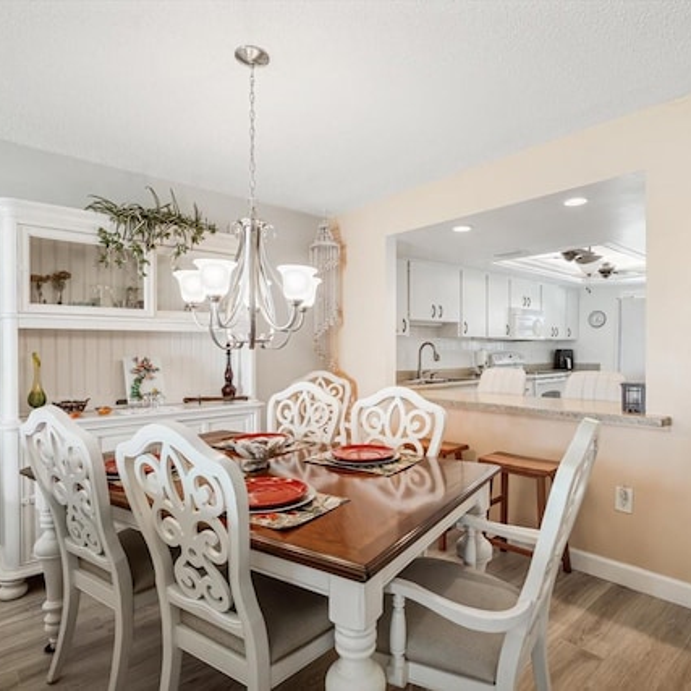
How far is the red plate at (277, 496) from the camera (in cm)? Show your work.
Endpoints: (247, 495), (308, 487)
Real size ≈ 19.8 cm
Apparent size = √((308 − 247)² + (495 − 487)²) = 62 px
Focal length ≈ 480 px
Depth = focal length × real size ÷ apparent size = 480 × 19.8 ÷ 62 = 153.3 cm
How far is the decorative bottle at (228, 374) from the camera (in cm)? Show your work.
Endpoints: (228, 348), (228, 400)
Real size ≈ 36.4 cm
Apparent size = 400 − 348 = 52 px
Depth = focal length × real size ÷ apparent size = 480 × 36.4 ÷ 52 = 336.0 cm
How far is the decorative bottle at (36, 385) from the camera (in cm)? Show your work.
Endpoints: (35, 352), (35, 409)
Real size ≈ 30.9 cm
Apparent size = 409 − 352 = 57 px
Depth = focal length × real size ÷ apparent size = 480 × 30.9 ÷ 57 = 260.2 cm
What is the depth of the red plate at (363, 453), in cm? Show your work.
Endpoints: (331, 453), (395, 453)
Real size ≈ 27.3 cm
Apparent size = 395 − 331 = 64 px
Depth = focal length × real size ÷ apparent size = 480 × 27.3 ÷ 64 = 204.8 cm
